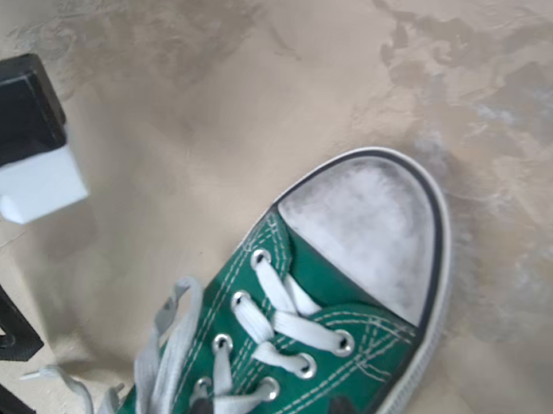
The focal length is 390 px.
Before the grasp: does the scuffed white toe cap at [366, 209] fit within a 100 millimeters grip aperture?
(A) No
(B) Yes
(B)
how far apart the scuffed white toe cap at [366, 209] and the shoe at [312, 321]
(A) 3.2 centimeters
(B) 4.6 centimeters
(B)
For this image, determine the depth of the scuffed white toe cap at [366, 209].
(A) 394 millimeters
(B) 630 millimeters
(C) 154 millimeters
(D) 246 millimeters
(C)
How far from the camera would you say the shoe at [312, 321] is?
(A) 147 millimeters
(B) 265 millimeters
(A)
